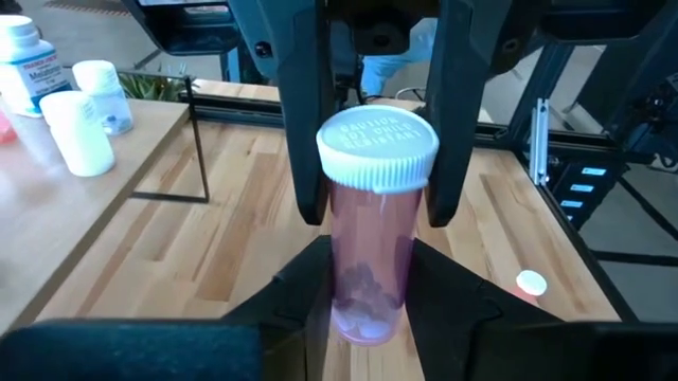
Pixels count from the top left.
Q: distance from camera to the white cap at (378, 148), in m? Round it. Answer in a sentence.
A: Seen from the camera, the white cap at (378, 148) lies at a depth of 0.08 meters.
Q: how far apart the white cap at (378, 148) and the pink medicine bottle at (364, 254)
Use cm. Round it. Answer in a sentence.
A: As the crow flies, the white cap at (378, 148) to the pink medicine bottle at (364, 254) is 3 centimeters.
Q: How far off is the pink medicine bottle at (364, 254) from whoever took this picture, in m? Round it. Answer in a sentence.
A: The pink medicine bottle at (364, 254) sits 0.09 meters from the camera.
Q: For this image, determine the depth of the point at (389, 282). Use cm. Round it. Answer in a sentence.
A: Looking through the camera, the point at (389, 282) is about 9 centimeters away.
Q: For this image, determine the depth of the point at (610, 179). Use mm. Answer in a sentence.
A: Seen from the camera, the point at (610, 179) lies at a depth of 697 millimeters.
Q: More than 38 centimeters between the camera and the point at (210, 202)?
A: Yes
